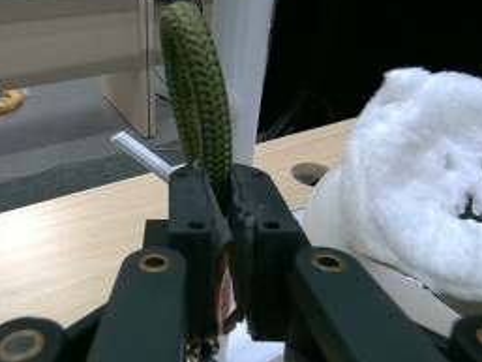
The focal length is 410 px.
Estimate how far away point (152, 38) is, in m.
1.58
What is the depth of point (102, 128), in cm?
194.0
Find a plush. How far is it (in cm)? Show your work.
Position in the image: (456, 184)
Edge pixels: (446, 293), (471, 75)
Apparent size = √((471 − 446)² + (293 − 75)²) = 219 px
Physical size ≈ 12.6 cm
Distance from the camera = focal length × physical size / apparent size = 410 × 12.6 / 219 = 23.6 cm
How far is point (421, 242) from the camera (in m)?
0.21
